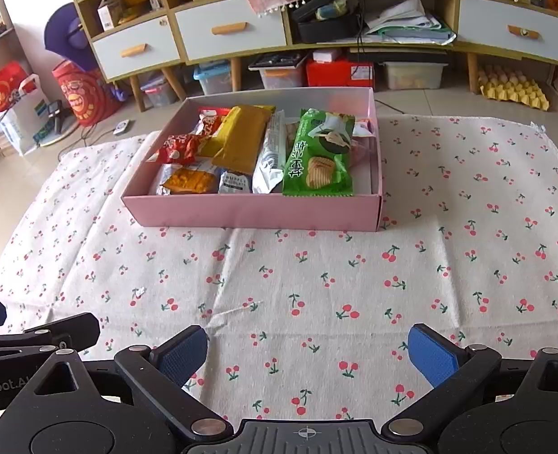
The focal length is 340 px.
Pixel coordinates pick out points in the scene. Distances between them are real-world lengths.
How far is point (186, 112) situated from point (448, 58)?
3.107 feet

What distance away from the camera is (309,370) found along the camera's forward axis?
22.6 cm

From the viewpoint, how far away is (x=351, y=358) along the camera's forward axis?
0.226m

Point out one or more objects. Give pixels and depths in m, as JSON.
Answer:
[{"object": "cherry-print cloth", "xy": [465, 230], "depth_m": 0.279}]

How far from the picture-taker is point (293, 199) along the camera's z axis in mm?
282

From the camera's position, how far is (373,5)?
37.31 inches

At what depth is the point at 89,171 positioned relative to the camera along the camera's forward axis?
46.8cm

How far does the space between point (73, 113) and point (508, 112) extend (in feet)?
6.421

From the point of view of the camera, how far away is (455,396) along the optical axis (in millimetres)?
59

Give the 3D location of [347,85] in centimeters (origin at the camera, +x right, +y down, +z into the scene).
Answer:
(22.7, -49.3, 107.6)

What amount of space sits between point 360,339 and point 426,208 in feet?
0.485

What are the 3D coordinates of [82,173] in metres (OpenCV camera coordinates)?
(-0.316, -0.089, 0.470)

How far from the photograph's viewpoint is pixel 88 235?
1.206 feet

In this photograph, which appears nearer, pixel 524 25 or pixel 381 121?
pixel 381 121

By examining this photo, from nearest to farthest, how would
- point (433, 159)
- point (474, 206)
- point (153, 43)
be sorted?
1. point (474, 206)
2. point (433, 159)
3. point (153, 43)

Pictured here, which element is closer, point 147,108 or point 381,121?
point 381,121

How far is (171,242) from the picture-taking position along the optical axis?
1.074 ft

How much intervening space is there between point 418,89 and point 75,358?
4.098ft
